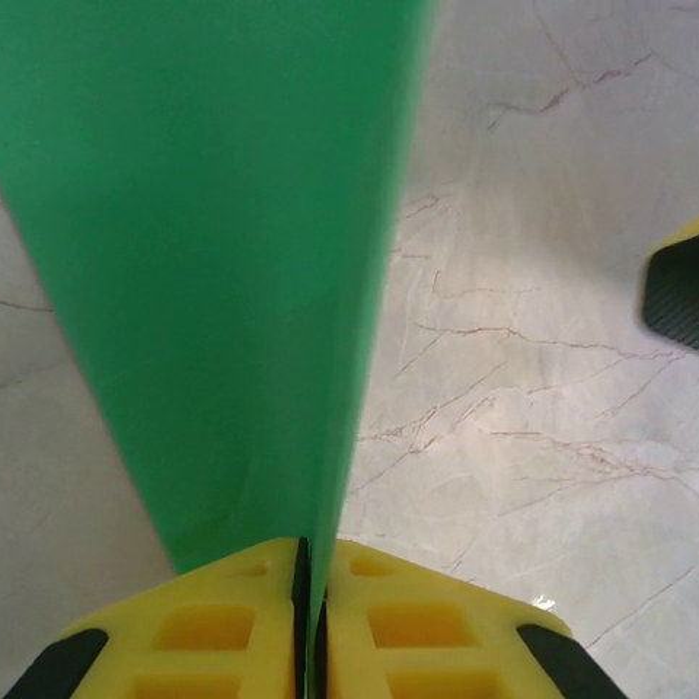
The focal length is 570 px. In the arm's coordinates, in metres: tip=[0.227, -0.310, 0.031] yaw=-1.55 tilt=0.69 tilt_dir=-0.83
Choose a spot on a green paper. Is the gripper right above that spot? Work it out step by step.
Green paper: pixel (194, 159)
Going straight down, the gripper lands at: (275, 546)
Error right in the image ≈ -0.015 m
Error up in the image ≈ 0.067 m
Image right, in the arm's axes = (cos(yaw), sin(yaw)) = (cos(-1.55), sin(-1.55)) = (0.021, -1.000)
Image up, in the arm's axes = (-sin(yaw), cos(yaw)) = (1.000, 0.021)
Move = error right × image right + error up × image up = -0.015 × (0.021, -1.000) + 0.067 × (1.000, 0.021) = (0.067, 0.016) m
New position = tip + move = (0.227, -0.310) + (0.067, 0.016) = (0.294, -0.294) m
Length of the move = √(0.067² + 0.016²) = 0.069 m
Lined up (within 0.02 m)? 0.069 ≥ 0.02, so no
